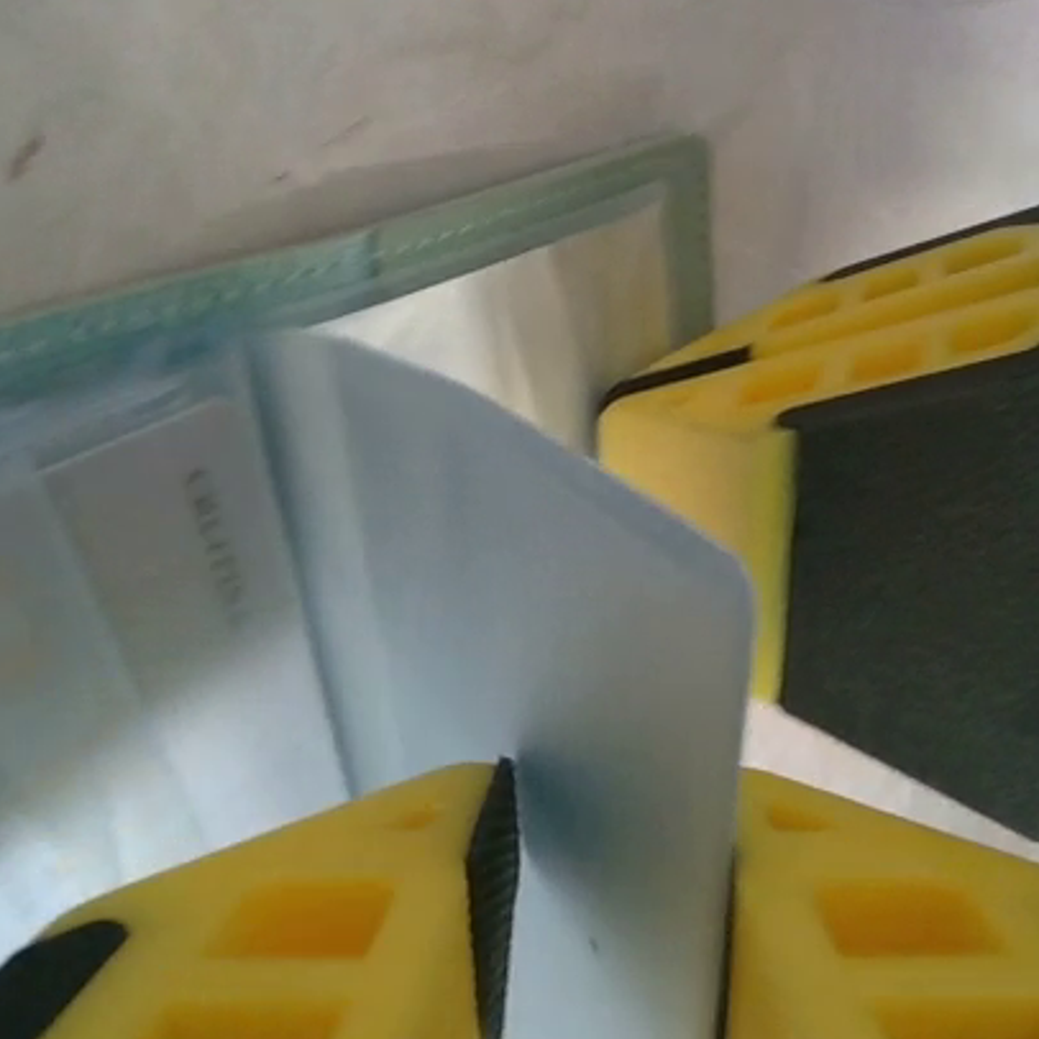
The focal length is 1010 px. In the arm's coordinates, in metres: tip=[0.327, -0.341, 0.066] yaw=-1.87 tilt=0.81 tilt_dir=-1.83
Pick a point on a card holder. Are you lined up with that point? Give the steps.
Card holder: pixel (177, 318)
Going straight down, the gripper lands at: (428, 694)
Gap right in the image ≈ -0.010 m
Gap up in the image ≈ 0.041 m
Image right, in the arm's axes = (cos(yaw), sin(yaw)) = (cos(-1.87), sin(-1.87)) = (-0.295, -0.956)
Image up, in the arm's axes = (-sin(yaw), cos(yaw)) = (0.956, -0.295)
Move = gap right × image right + gap up × image up = -0.010 × (-0.295, -0.956) + 0.041 × (0.956, -0.295) = (0.042, -0.003) m
Target = tip + move = (0.327, -0.341) + (0.042, -0.003) = (0.369, -0.344) m
Length of the move = √(0.042² + (-0.003)²) = 0.042 m
Lined up (within 0.02 m)? 0.042 ≥ 0.02, so no
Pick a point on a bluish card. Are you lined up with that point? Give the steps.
Bluish card: pixel (533, 664)
Going straight down, the gripper lands at: (428, 694)
Gap right in the image ≈ -0.004 m
Gap up in the image ≈ 0.017 m
Image right, in the arm's axes = (cos(yaw), sin(yaw)) = (cos(-1.87), sin(-1.87)) = (-0.295, -0.956)
Image up, in the arm's axes = (-sin(yaw), cos(yaw)) = (0.956, -0.295)
Move = gap right × image right + gap up × image up = -0.004 × (-0.295, -0.956) + 0.017 × (0.956, -0.295) = (0.017, -0.001) m
Target = tip + move = (0.327, -0.341) + (0.017, -0.001) = (0.344, -0.342) m
Length of the move = √(0.017² + (-0.001)²) = 0.017 m
Lined up (within 0.02 m)? 0.017 < 0.02, so yes
